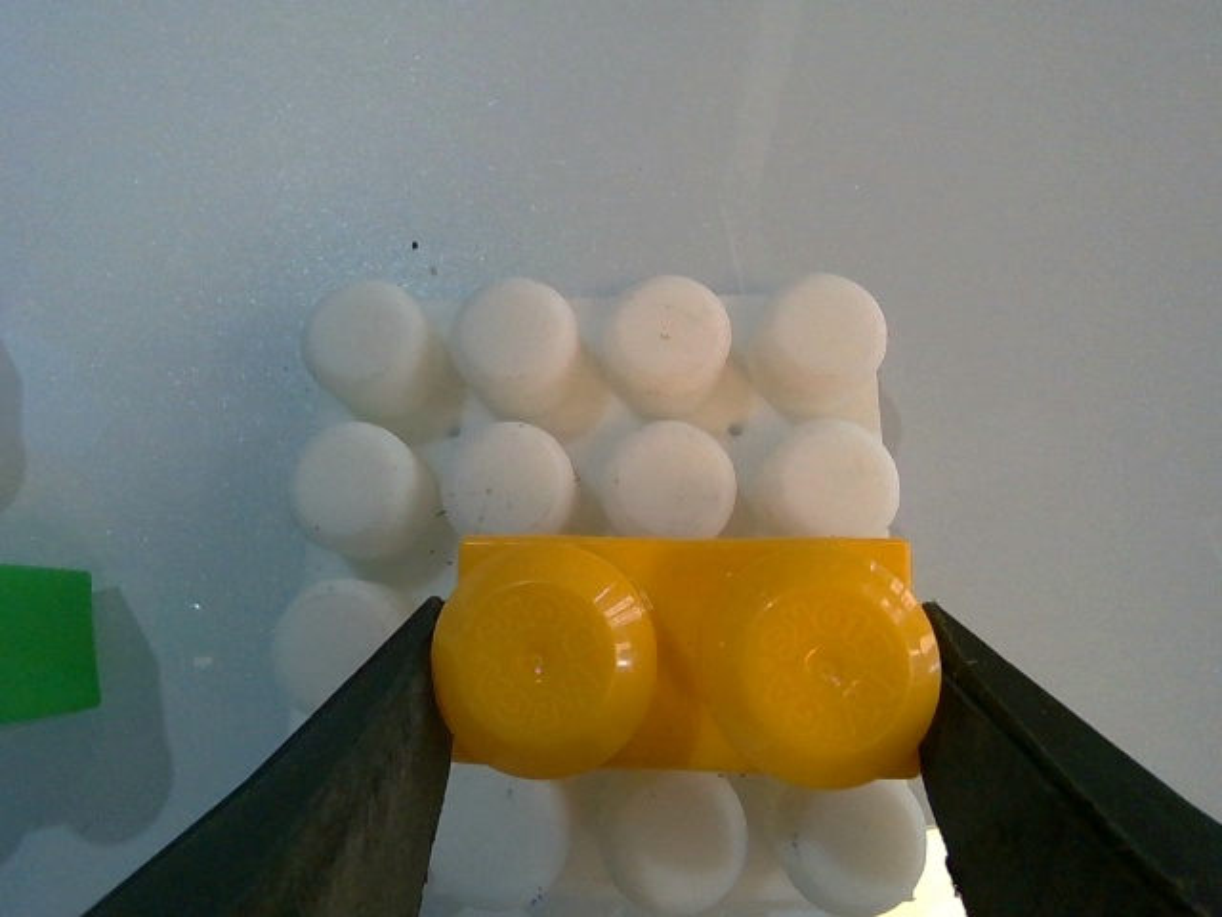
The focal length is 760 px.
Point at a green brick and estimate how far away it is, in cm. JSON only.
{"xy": [42, 640], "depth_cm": 15.1}
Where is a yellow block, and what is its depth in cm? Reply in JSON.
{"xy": [686, 656], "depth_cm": 9.3}
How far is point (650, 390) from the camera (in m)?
0.150
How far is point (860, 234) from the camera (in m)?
0.184
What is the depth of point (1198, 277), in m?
0.178
